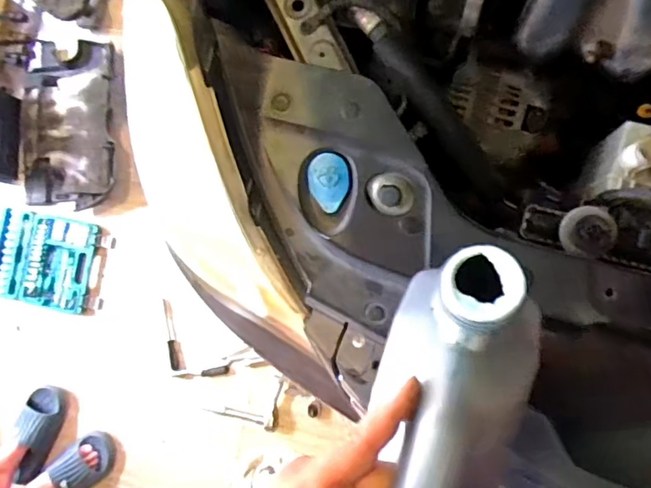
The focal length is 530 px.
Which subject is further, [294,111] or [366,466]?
[294,111]

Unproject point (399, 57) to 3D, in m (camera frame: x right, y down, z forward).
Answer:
(0.079, -0.199, 0.572)

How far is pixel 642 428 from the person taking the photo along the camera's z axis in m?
0.554

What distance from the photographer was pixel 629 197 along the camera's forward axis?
1.850 ft

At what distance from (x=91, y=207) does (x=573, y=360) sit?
1.388 meters

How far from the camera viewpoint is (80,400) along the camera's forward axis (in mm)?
1530

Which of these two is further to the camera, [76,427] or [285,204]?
[76,427]

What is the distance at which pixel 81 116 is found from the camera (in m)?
1.578

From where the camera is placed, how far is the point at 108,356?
59.73 inches

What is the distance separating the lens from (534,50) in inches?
22.49

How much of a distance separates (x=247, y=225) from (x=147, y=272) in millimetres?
1010

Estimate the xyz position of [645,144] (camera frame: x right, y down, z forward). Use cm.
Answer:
(32.8, -10.2, 54.8)

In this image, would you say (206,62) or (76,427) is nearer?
(206,62)

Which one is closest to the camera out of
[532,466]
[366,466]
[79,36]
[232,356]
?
[366,466]

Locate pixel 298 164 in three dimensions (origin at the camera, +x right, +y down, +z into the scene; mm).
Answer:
(-30, -88, 589)

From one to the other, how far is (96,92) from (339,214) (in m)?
1.218

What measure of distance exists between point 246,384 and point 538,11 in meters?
1.123

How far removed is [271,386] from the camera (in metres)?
1.374

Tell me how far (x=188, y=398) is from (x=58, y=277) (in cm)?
55.7

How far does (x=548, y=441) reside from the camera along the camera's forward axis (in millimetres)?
581

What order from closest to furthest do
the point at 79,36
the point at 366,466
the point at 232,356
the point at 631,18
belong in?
the point at 366,466 < the point at 631,18 < the point at 232,356 < the point at 79,36

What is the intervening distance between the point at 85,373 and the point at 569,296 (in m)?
1.396

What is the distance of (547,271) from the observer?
0.530 metres
